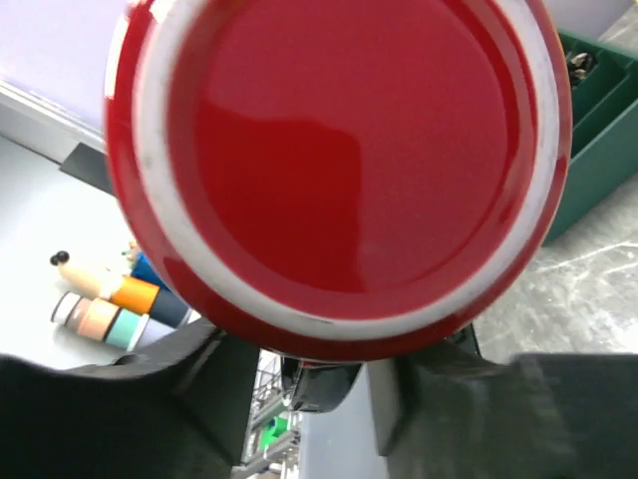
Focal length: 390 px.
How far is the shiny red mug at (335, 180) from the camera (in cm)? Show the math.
True size ≈ 8.8 cm
Edge pixels: (114, 180), (564, 180)
Apparent size = 564 − 114 = 450 px
Depth = focal length × true size / apparent size = 390 × 8.8 / 450 = 7.6 cm
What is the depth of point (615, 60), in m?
0.458
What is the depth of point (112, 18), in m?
0.657
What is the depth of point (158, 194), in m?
0.067
